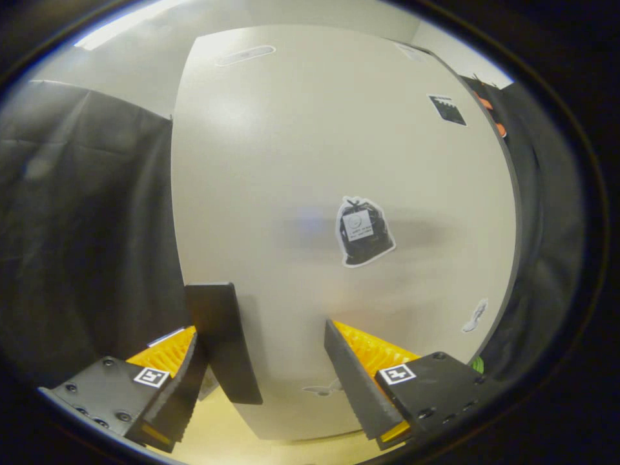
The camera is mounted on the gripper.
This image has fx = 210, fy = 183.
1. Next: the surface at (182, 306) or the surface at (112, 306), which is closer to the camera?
the surface at (112, 306)
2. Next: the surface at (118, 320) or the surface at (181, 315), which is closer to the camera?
the surface at (118, 320)
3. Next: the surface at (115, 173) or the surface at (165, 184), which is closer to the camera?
the surface at (115, 173)
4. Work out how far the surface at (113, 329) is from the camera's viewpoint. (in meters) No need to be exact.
0.38 m
